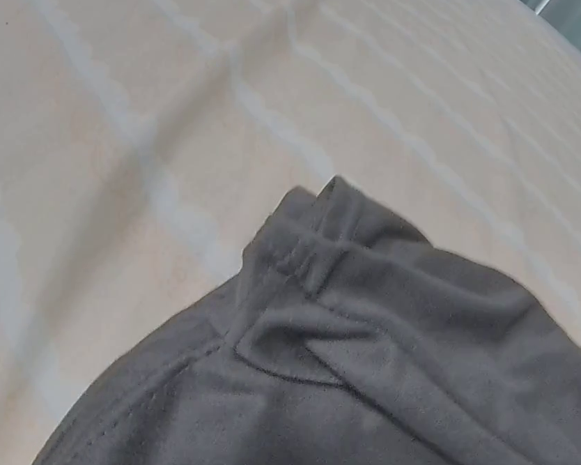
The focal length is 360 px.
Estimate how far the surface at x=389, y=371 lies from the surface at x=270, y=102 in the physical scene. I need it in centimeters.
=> They're about 17.0 cm apart.
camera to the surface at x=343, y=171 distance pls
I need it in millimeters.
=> I'd say 202 mm.
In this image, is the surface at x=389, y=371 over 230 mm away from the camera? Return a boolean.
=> false
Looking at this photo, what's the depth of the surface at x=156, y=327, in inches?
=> Roughly 5.2 in.
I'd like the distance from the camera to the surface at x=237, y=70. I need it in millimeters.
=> Somewhere near 225 mm.
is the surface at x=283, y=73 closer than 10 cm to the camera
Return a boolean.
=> false
